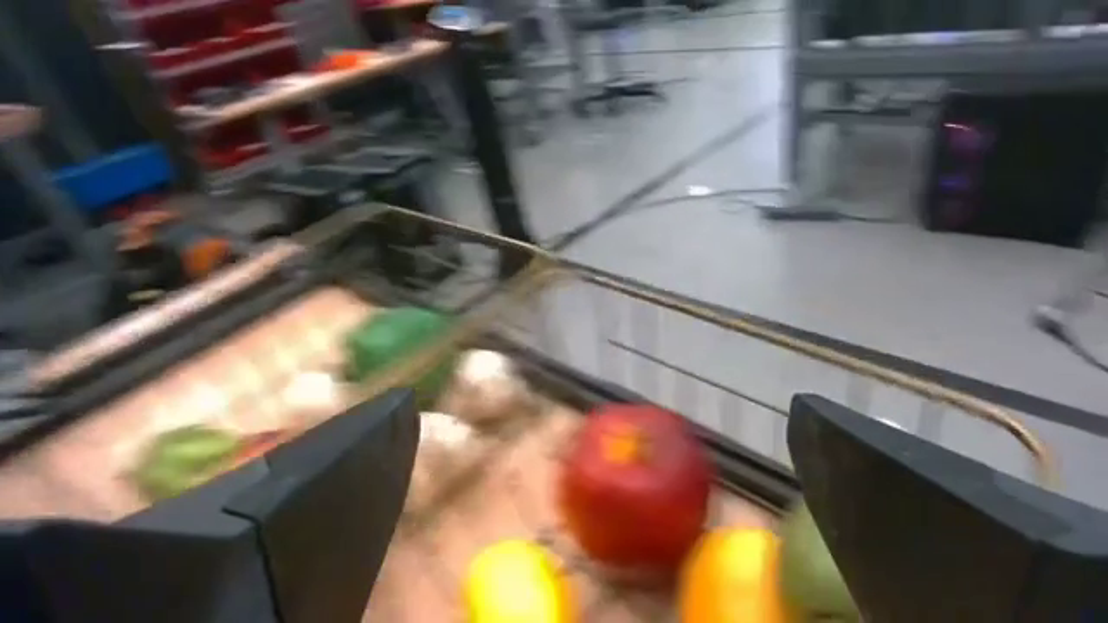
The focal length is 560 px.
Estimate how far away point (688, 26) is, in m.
5.434
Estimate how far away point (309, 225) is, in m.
2.190
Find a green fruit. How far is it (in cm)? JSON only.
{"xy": [814, 587], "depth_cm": 20.1}
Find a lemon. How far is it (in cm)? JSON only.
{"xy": [516, 587], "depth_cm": 24.3}
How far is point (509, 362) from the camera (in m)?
0.427
